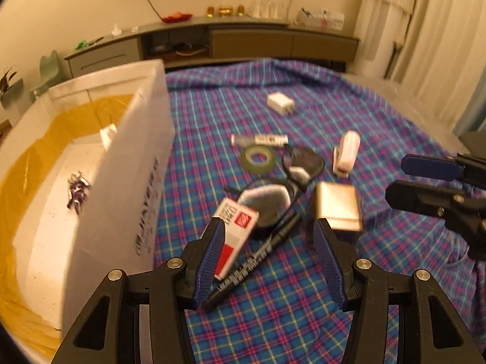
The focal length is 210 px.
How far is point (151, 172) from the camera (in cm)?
19.3
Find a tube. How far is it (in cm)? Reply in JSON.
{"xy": [259, 139], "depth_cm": 29.2}
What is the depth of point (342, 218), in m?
0.175
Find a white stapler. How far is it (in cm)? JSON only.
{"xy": [347, 153], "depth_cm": 25.7}
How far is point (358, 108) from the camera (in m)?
0.405
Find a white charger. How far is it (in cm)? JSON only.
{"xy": [281, 103], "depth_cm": 34.4}
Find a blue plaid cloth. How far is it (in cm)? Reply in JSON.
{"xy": [287, 317], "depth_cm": 15.2}
